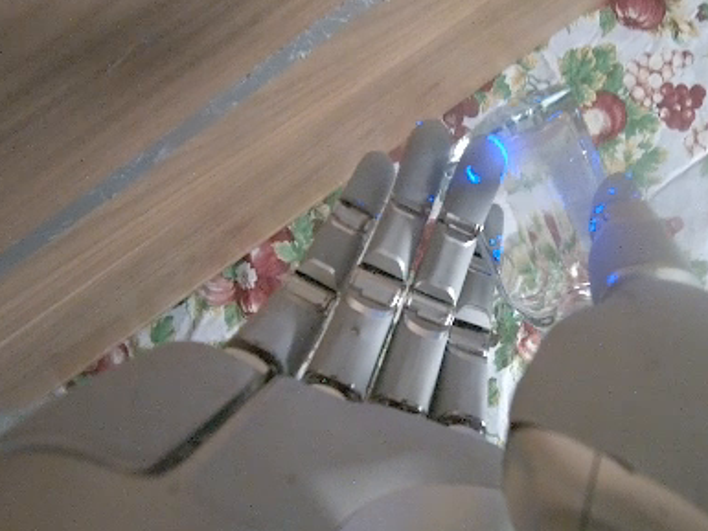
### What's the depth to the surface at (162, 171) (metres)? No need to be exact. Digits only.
0.32

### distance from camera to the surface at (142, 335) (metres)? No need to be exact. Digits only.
0.60

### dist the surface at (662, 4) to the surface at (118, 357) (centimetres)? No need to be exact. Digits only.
80

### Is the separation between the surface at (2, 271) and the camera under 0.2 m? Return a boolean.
False

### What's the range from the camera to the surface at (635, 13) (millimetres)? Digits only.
471

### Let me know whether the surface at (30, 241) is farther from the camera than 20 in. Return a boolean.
False

